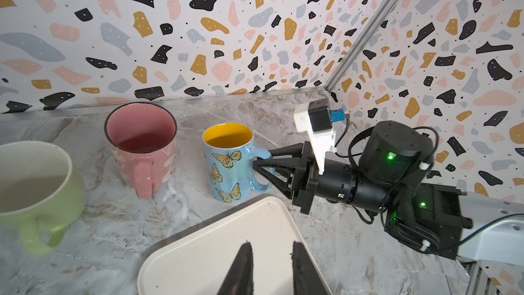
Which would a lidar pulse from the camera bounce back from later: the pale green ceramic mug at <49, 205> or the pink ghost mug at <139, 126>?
The pink ghost mug
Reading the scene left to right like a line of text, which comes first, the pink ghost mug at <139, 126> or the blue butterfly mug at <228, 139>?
The pink ghost mug
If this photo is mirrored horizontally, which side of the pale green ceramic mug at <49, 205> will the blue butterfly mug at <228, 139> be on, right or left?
Left
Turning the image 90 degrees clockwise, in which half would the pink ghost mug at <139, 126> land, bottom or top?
Top
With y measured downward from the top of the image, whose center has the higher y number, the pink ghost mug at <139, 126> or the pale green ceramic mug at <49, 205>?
The pale green ceramic mug
